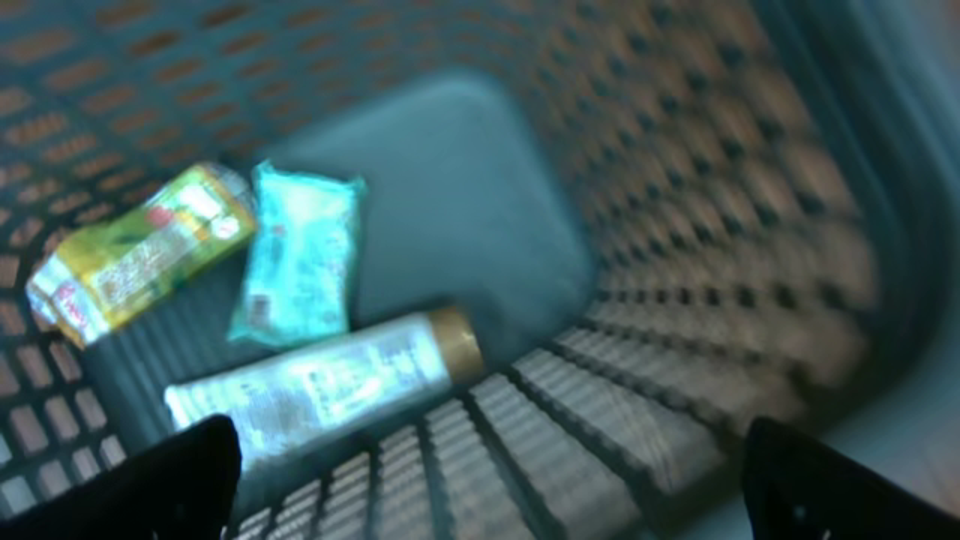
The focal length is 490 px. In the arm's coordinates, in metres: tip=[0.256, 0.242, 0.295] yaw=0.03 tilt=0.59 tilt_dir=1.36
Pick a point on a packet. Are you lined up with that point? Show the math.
Packet: pixel (117, 264)
Going straight down, the gripper lands at: (423, 360)
Error right in the image ≈ -0.196 m
Error up in the image ≈ 0.059 m
Image right, in the arm's axes = (cos(yaw), sin(yaw)) = (cos(0.03), sin(0.03)) = (1.000, 0.030)
Image up, in the arm's axes = (-sin(yaw), cos(yaw)) = (-0.030, 1.000)
Move = error right × image right + error up × image up = -0.196 × (1.000, 0.030) + 0.059 × (-0.030, 1.000) = (-0.198, 0.053) m
Goal = tip + move = (0.256, 0.242) + (-0.198, 0.053) = (0.058, 0.295) m
Length of the move = √((-0.198)² + 0.053²) = 0.205 m
Lined up (within 0.02 m)? 0.205 ≥ 0.02, so no
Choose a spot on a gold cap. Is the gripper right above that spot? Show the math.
Gold cap: pixel (455, 336)
Going straight down, the gripper lands at: (423, 360)
Error right in the image ≈ 0.021 m
Error up in the image ≈ 0.016 m
Image right, in the arm's axes = (cos(yaw), sin(yaw)) = (cos(0.03), sin(0.03)) = (1.000, 0.030)
Image up, in the arm's axes = (-sin(yaw), cos(yaw)) = (-0.030, 1.000)
Move = error right × image right + error up × image up = 0.021 × (1.000, 0.030) + 0.016 × (-0.030, 1.000) = (0.021, 0.017) m
Goal = tip + move = (0.256, 0.242) + (0.021, 0.017) = (0.277, 0.259) m
Length of the move = √(0.021² + 0.017²) = 0.027 m
Lined up (within 0.02 m)? 0.027 ≥ 0.02, so no
